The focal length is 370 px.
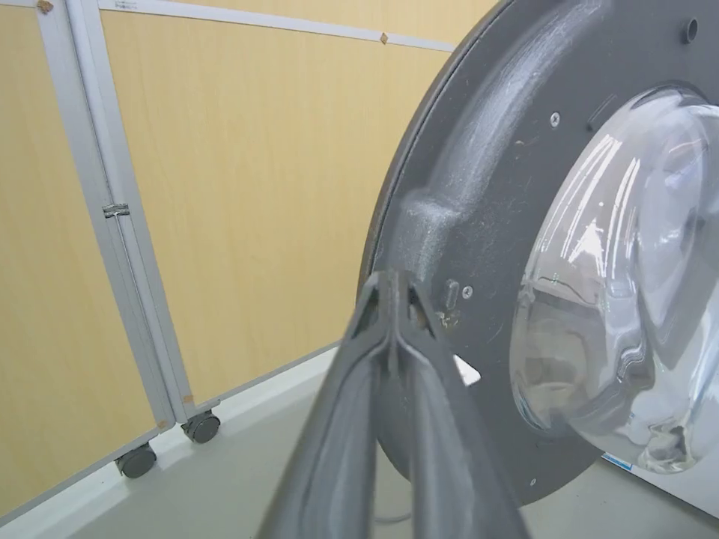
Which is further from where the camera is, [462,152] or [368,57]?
[368,57]

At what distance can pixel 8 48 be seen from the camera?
0.45m

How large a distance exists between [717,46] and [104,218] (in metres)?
0.73

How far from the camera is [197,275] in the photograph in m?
0.69

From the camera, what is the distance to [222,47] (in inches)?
23.33

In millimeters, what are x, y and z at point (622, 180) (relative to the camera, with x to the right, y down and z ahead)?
(155, -53, 198)

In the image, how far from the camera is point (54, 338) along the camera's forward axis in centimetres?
58.3

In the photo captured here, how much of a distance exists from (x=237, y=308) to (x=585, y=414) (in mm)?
656

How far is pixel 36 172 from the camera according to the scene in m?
0.51

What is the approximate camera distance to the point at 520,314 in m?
0.22

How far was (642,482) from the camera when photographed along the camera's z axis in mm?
589

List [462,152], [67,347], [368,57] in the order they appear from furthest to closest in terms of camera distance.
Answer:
[368,57]
[67,347]
[462,152]

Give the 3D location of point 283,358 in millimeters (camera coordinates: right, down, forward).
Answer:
(-170, 202, 865)

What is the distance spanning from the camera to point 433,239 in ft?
0.59

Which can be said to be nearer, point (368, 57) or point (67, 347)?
point (67, 347)

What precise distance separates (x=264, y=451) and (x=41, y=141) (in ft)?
2.08

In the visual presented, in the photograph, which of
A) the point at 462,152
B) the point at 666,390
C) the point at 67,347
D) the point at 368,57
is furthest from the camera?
the point at 368,57

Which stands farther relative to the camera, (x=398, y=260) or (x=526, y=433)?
(x=526, y=433)

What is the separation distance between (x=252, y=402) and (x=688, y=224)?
0.88 m

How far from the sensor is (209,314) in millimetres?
731

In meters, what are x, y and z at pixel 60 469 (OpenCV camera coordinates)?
(-0.493, 0.330, 0.645)

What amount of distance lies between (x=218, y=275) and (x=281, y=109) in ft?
1.08

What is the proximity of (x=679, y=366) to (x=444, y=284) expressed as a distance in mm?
183
